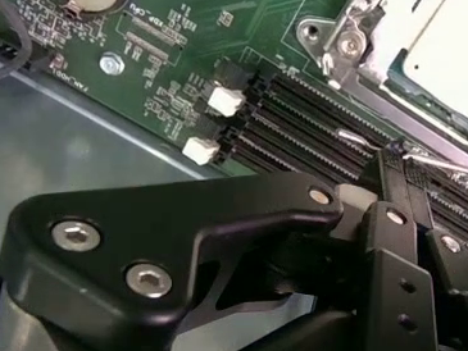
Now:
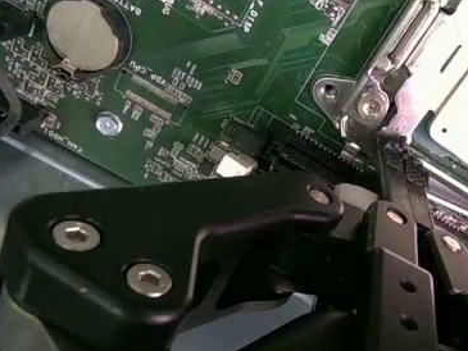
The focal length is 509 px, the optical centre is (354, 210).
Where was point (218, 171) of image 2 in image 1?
[212, 104]
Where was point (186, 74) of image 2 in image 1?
[182, 16]
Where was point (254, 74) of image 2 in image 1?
[243, 16]
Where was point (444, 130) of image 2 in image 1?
[416, 66]
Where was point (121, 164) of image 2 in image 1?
[123, 103]
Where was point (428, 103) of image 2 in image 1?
[402, 41]
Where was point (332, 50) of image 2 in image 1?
out of view
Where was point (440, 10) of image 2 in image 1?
out of view
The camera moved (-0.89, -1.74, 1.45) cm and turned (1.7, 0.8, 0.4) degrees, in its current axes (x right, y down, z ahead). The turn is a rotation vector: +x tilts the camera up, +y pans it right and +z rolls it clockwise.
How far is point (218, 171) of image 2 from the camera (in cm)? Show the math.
In image 1: (212, 104)
Lens distortion: small
With the camera's turn undone = (212, 104) rotated by (-1.7, -0.8, -0.4) degrees = (204, 120)
Disparity in y = 120 − 171 = -51 px
Pixels from centre = 120 − 210 = -90 px
Depth = (focal length × move down − pixels from centre × move ahead) / disparity = (509 × (-1.74) − (-90) × 1.45) / (-51) = (-885.66 − (-130.5)) / (-51) = -755.16 / (-51) = 14.8 cm
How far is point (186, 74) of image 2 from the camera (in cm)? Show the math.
In image 1: (182, 16)
Lens distortion: small
With the camera's turn undone = (182, 16) rotated by (-1.7, -0.8, -0.4) degrees = (175, 33)
Disparity in y = 33 − 74 = -41 px
Pixels from centre = 33 − 210 = -177 px
Depth = (focal length × move down − pixels from centre × move ahead) / disparity = (509 × (-1.74) − (-177) × 1.45) / (-41) = (-885.66 − (-256.65)) / (-41) = -629.01 / (-41) = 15.3 cm
